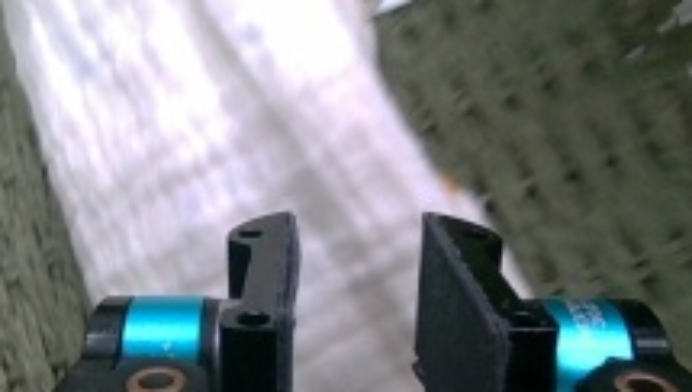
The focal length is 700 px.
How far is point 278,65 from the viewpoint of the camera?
163mm

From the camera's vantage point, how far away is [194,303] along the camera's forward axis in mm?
83

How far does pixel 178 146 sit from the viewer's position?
160 millimetres

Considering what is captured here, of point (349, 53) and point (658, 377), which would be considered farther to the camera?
point (349, 53)

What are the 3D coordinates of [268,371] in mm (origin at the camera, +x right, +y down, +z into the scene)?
(-8, 19, 74)

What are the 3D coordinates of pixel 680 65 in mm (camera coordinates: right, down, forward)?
(75, -29, 165)

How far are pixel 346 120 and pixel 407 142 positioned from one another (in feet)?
0.048

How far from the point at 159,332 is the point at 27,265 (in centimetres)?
9.5

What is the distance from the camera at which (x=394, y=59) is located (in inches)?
6.84

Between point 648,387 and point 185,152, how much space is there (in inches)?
4.50

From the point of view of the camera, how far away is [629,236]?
160 mm

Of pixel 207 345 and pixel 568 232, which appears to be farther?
pixel 568 232

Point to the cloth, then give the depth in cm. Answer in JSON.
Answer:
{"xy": [204, 98], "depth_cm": 16.4}

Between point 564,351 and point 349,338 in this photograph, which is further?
point 349,338

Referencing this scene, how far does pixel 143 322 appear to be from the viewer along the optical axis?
3.16 inches

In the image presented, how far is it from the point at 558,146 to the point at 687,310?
45 mm

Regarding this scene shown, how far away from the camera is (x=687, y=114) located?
0.168 m

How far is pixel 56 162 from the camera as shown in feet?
0.537
